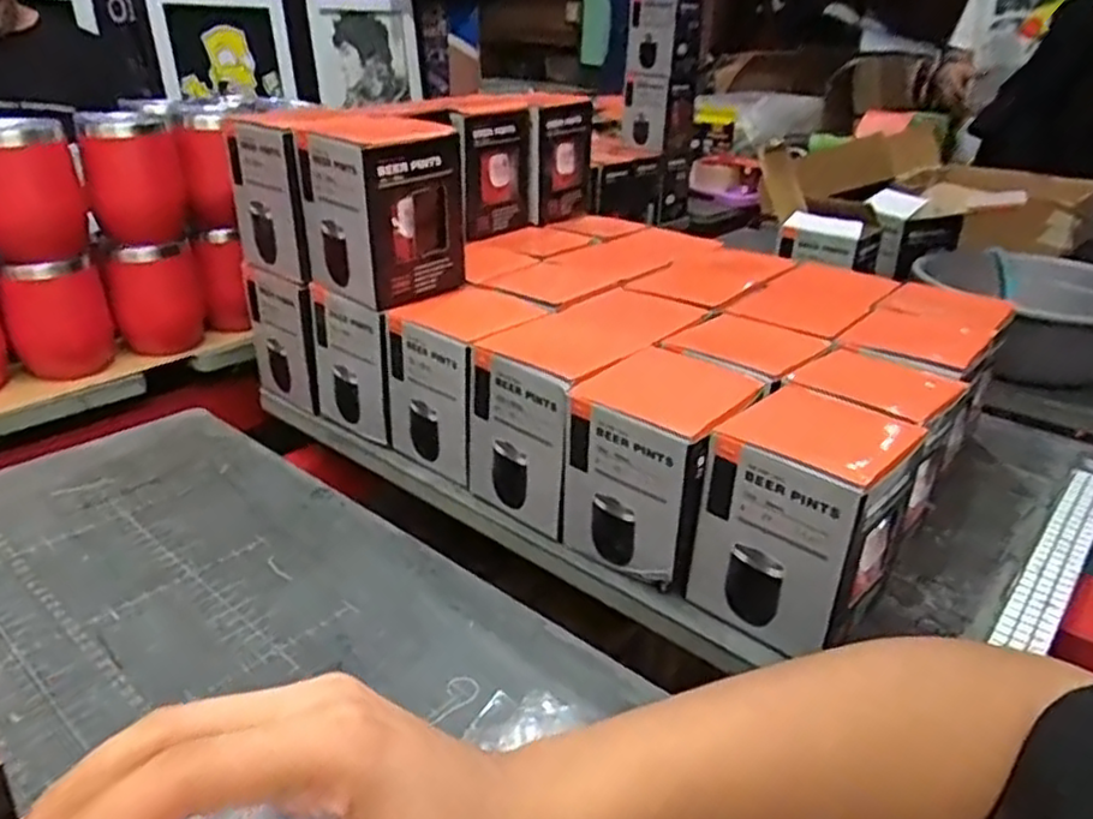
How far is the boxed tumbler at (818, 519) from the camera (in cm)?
47.8
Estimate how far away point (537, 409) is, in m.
0.535
